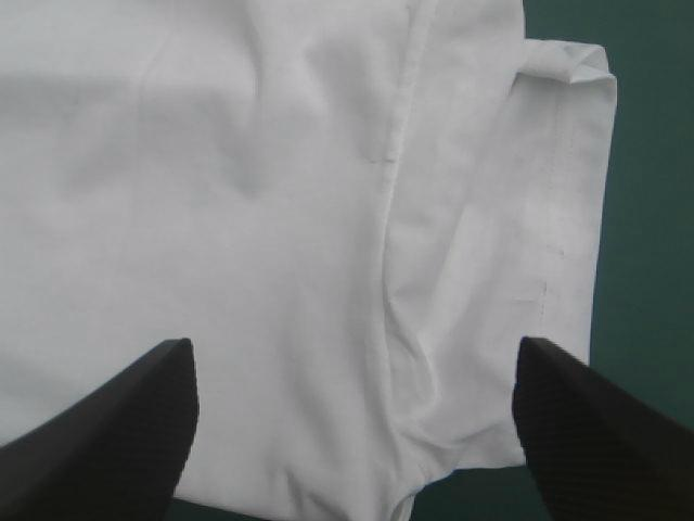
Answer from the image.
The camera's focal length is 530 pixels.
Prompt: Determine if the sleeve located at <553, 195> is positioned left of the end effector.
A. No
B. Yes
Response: A

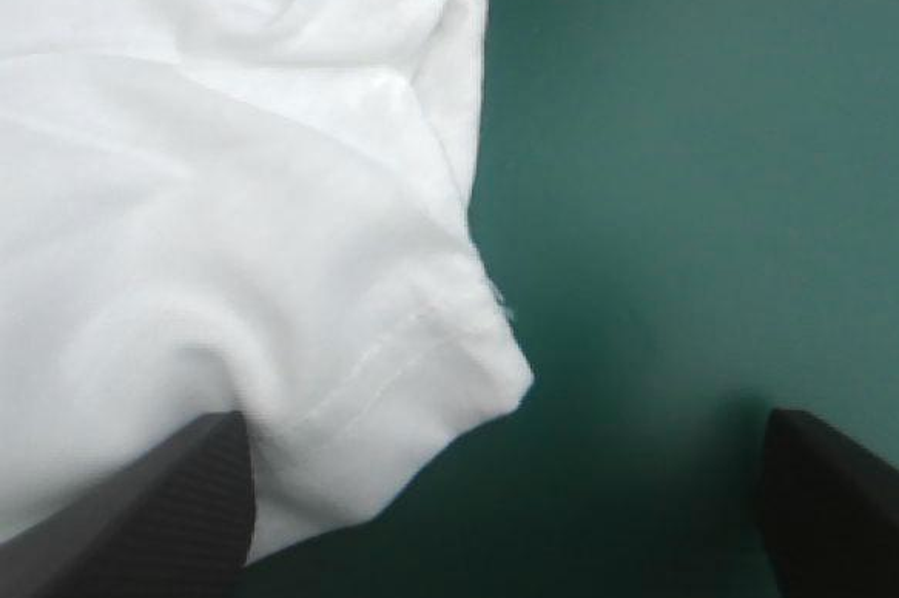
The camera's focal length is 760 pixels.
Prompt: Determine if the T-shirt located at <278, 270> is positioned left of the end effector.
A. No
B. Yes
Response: B

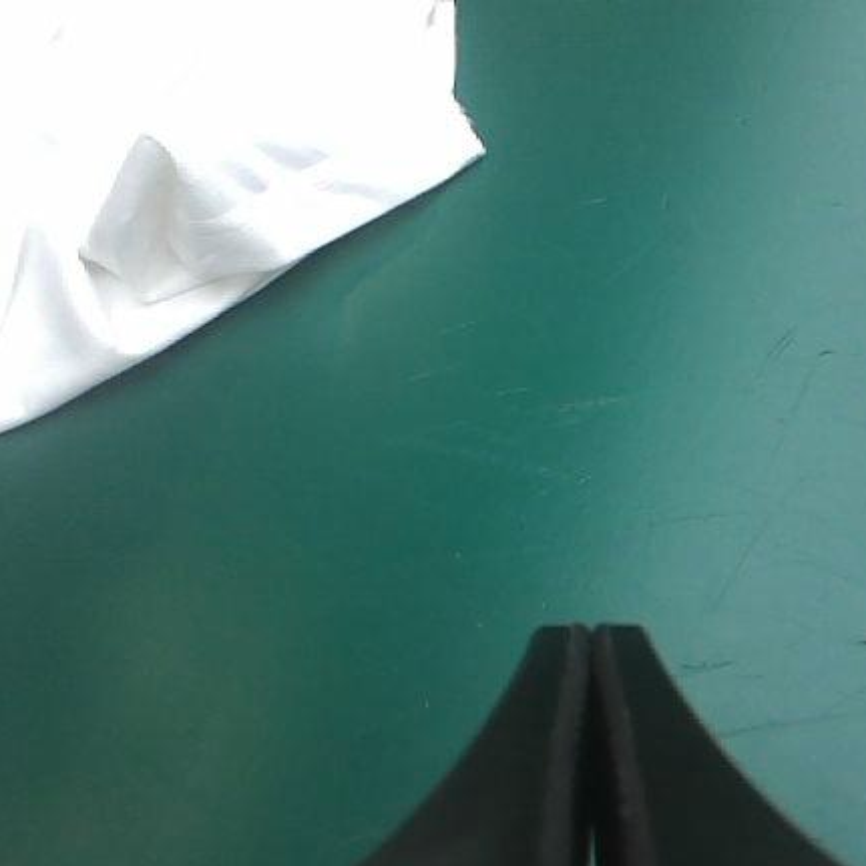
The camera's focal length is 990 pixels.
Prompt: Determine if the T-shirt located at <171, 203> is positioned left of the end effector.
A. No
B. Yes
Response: B

